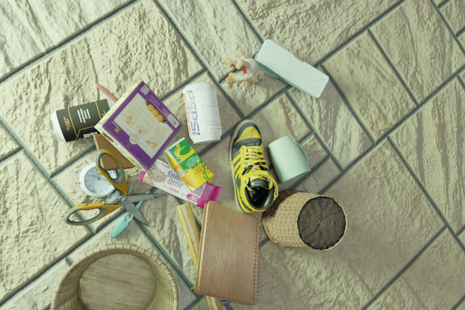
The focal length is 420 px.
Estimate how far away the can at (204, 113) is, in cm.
99.6
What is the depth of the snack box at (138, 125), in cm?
93.0
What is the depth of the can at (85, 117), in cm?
92.3
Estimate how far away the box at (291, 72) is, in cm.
108.5
